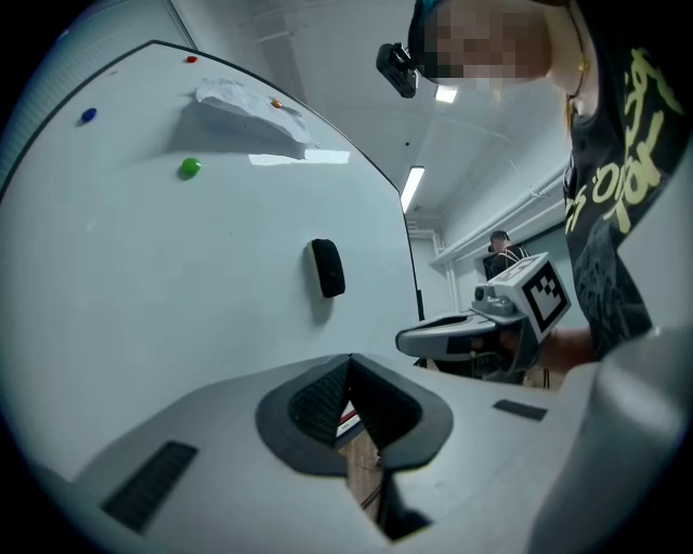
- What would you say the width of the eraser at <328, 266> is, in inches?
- About 1.9 inches across.
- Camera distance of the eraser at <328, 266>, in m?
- It's about 0.287 meters away.
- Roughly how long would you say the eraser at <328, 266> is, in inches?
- That's around 4.2 inches.
